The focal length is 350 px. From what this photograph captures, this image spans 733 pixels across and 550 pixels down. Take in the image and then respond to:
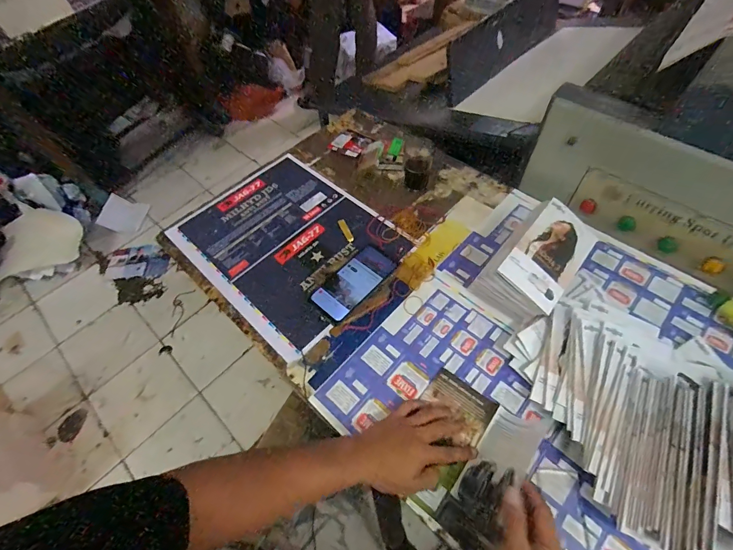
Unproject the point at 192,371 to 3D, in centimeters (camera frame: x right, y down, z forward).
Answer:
(-68.2, 37.6, 138.4)

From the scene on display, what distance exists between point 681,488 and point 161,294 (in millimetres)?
1717

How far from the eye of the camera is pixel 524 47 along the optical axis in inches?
48.55

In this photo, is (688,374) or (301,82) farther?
(301,82)

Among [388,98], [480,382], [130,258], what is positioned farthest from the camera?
[130,258]

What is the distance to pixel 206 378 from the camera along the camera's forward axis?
1349mm

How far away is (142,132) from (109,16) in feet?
2.14

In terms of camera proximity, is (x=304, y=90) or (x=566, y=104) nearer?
(x=566, y=104)

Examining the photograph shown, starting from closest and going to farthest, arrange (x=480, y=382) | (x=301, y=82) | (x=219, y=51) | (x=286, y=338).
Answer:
(x=480, y=382) → (x=286, y=338) → (x=219, y=51) → (x=301, y=82)

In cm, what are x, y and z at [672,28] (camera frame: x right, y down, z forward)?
(67.0, -54.0, 77.5)

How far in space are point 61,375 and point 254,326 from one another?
1.30m

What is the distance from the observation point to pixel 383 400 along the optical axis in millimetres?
541

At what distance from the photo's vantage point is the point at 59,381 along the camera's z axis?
1.38 m

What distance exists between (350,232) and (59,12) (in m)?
1.52

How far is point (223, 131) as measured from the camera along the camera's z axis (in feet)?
7.26

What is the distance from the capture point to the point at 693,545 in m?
0.36

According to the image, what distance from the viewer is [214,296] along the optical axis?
666 millimetres

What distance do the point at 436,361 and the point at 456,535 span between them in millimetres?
227

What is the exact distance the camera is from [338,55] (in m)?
2.12

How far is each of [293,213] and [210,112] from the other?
1.82 meters

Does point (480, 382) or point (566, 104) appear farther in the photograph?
point (566, 104)

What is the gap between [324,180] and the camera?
806mm

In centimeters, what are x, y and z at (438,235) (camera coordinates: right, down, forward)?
(14.5, -7.9, 70.9)
